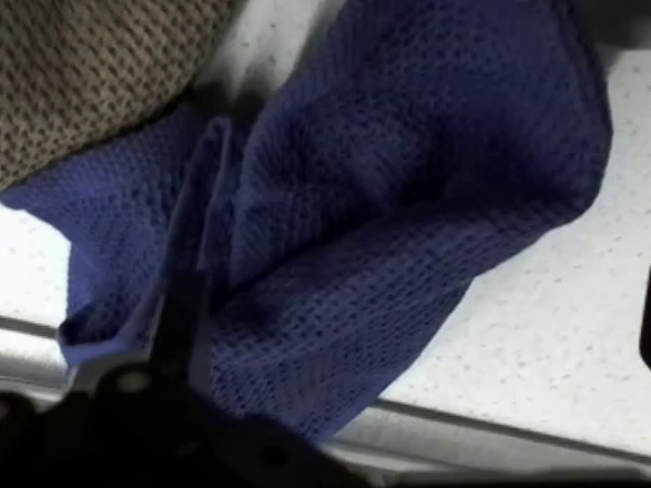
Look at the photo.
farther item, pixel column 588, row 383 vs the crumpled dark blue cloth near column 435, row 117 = pixel column 588, row 383
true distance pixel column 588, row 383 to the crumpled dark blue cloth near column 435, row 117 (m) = 0.195
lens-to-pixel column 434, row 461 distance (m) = 0.415
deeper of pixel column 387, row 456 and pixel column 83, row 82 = pixel column 387, row 456
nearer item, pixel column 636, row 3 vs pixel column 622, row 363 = pixel column 636, row 3
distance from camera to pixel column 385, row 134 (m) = 0.264
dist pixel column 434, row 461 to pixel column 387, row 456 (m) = 0.025
